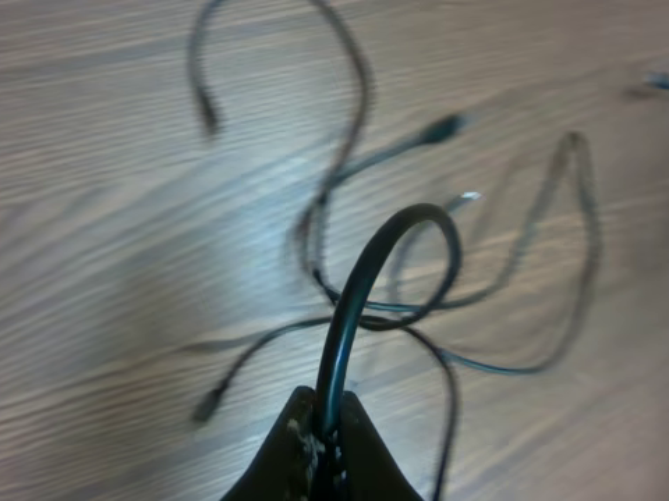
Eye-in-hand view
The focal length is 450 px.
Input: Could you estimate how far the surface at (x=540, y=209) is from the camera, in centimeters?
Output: Relative to the camera, the surface at (x=540, y=209) sits at a depth of 39.6 cm.
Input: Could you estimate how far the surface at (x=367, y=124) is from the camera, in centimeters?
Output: Relative to the camera, the surface at (x=367, y=124) sits at a depth of 36.1 cm.
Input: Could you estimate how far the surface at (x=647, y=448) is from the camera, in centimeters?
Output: Relative to the camera, the surface at (x=647, y=448) sits at a depth of 41.3 cm.
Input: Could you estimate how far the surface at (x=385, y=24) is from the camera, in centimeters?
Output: Relative to the camera, the surface at (x=385, y=24) sits at a depth of 36.8 cm.
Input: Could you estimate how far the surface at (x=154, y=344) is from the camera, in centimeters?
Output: Relative to the camera, the surface at (x=154, y=344) sits at a depth of 31.5 cm.
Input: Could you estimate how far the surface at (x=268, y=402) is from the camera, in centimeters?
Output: Relative to the camera, the surface at (x=268, y=402) sits at a depth of 33.2 cm.
